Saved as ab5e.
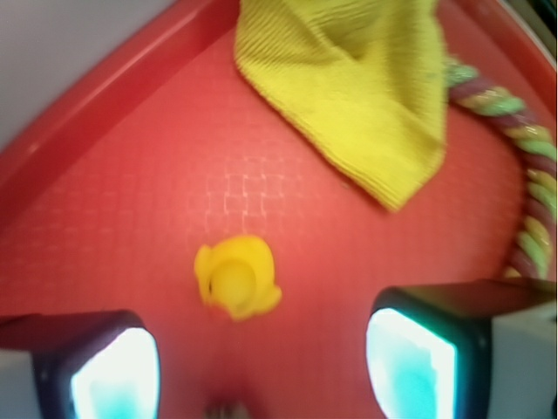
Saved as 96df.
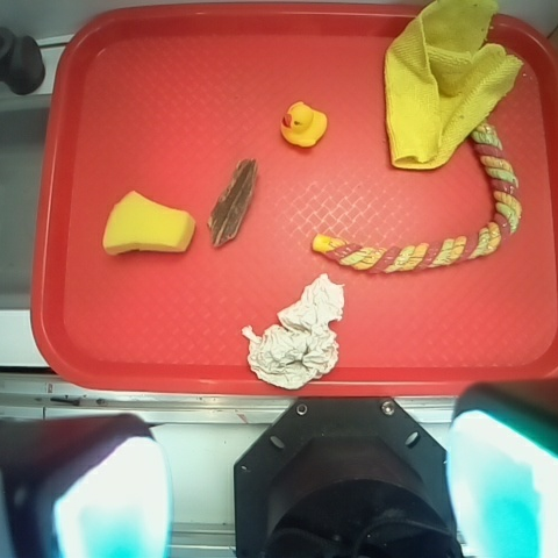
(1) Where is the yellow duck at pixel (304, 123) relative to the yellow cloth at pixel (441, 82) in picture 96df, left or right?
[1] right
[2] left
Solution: 2
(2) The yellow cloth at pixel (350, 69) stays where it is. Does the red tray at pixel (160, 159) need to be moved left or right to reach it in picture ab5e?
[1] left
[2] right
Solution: 2
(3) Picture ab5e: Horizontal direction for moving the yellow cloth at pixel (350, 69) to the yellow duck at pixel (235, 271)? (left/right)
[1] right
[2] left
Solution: 2
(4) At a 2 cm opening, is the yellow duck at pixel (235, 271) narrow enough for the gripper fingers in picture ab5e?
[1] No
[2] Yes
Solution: 1
